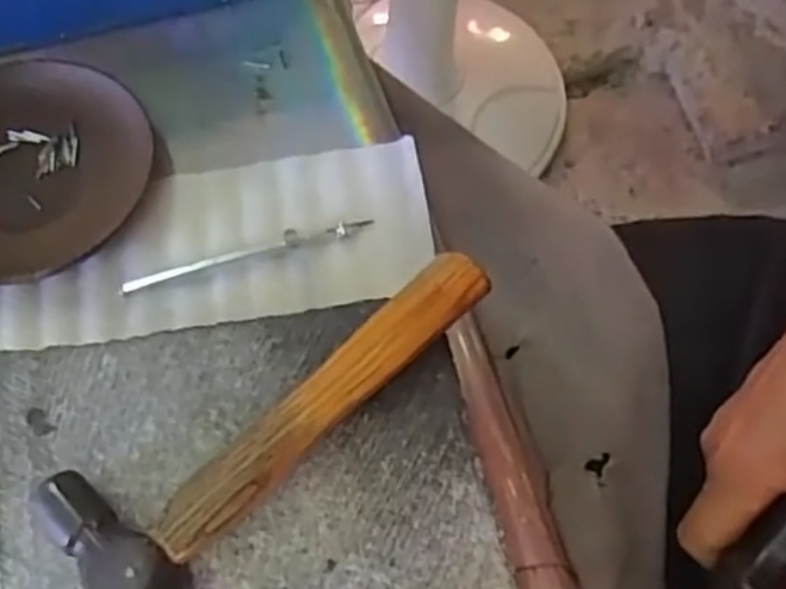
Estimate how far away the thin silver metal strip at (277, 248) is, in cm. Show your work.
Endpoints: (121, 285), (371, 219)
Physical size ≈ 10.9 cm
Size in pixels = sqrt((371 - 121)^2 + (285 - 219)^2) = 259 px
Focal length ≈ 830 px
Distance from the camera = focal length * physical size / size in pixels = 830 * 10.9 / 259 = 34.9 cm
